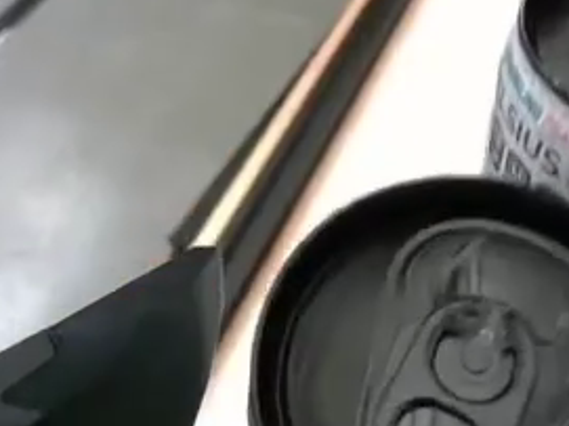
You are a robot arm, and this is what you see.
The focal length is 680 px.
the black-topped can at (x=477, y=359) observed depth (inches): 3.2
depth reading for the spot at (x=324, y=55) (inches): 15.3
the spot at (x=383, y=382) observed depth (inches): 3.3
